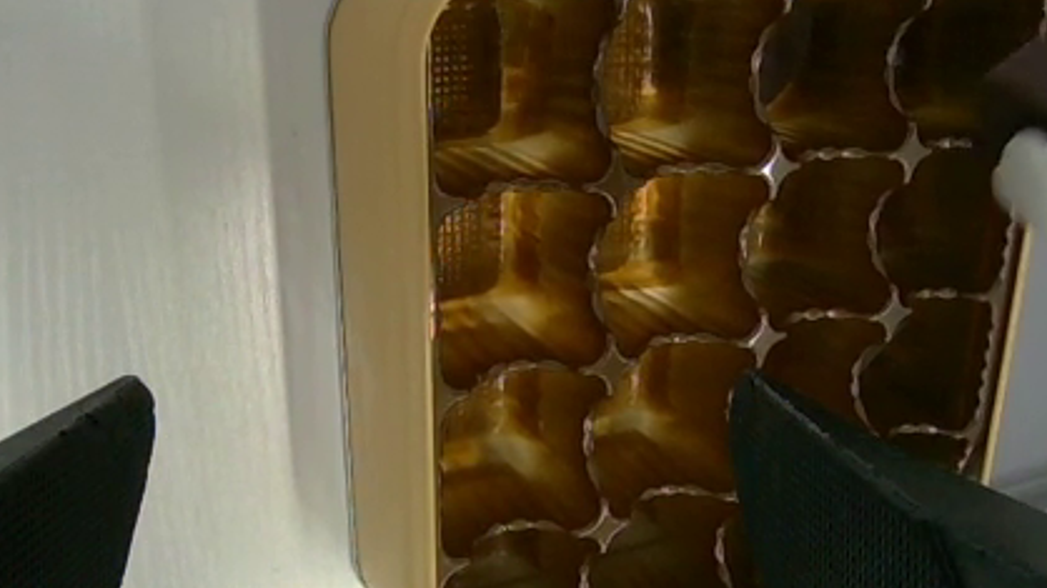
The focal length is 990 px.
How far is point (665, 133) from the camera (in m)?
0.258
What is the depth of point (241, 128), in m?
0.234
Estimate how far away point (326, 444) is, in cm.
26.7
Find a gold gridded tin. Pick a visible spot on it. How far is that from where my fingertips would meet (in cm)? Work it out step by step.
Where the fingertips would meet: pixel (431, 389), depth ≈ 14.9 cm
Gold gridded tin: pixel (637, 181), depth ≈ 21.6 cm
Ahead = object depth − fingertip depth = 21.6 − 14.9 = 6.7 cm
Right of the fingertips ≈ 4.4 cm
Down from the fingertips ≈ -3.7 cm
Distance = √(ahead² + right² + down²) = √(6.7² + 4.4² + (-3.7)²) = 8.8 cm
